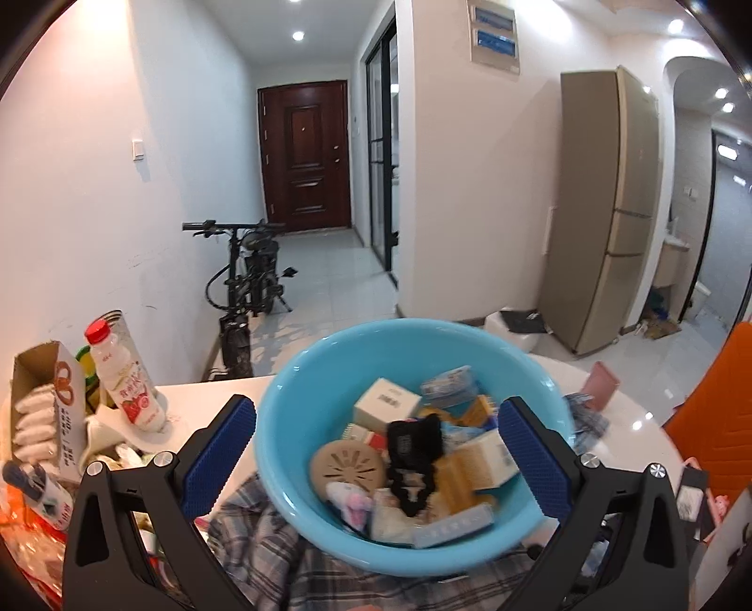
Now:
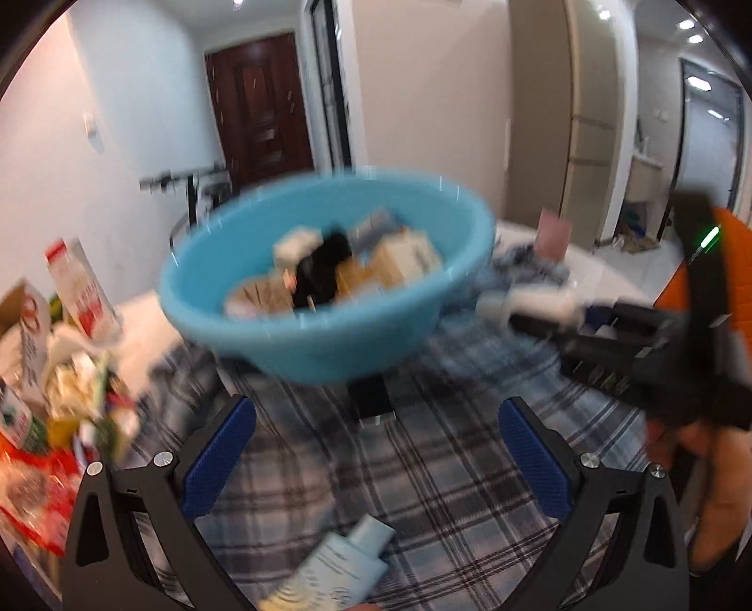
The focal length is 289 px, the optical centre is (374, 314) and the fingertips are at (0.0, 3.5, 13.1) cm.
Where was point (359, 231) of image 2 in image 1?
[438, 390]
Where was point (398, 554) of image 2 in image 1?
out of view
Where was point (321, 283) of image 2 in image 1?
[418, 471]
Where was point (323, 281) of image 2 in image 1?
[421, 471]
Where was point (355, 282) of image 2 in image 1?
[451, 477]
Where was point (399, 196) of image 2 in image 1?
[481, 357]
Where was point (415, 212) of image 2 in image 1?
[496, 380]
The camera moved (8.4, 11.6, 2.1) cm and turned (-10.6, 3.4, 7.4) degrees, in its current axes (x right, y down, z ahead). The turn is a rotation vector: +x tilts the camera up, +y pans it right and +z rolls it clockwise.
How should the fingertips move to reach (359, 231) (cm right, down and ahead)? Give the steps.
Same point in image 1: (438, 390)
Lens distortion: small
Without the rotation = (438, 390) rotated by (10.6, -3.4, -7.4) degrees = (424, 327)
Disparity in y = 327 - 231 = 96 px
Pixels from centre = 327 - 314 = 13 px
Depth = (focal length × move down - pixels from centre × move ahead) / disparity = (289 × 11.6 - 13 × 2.1) / 96 = (3352.4 - 27.3) / 96 = 3325.1 / 96 = 34.6 cm
Right of the camera ≈ -1.9 cm
Down from the camera ≈ -10.1 cm
Offset = (right, down, depth) - fingertips = (-1.9, -10.1, 34.6) - (0.0, 3.5, 13.1) = (-1.9, -13.6, 21.5) cm
If I closed now, would that point be between the fingertips? no
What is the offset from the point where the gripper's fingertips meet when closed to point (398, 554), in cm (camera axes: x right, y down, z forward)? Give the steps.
Same point in image 1: out of view, so can't triangulate
Estimated depth ≈ 14.0 cm
Right of the camera ≈ 1.6 cm
Down from the camera ≈ 15.8 cm
Offset = (right, down, depth) - fingertips = (1.6, 15.8, 14.0) - (0.0, 3.5, 13.1) = (1.6, 12.3, 0.9) cm
If I closed now, would that point be between the fingertips? no
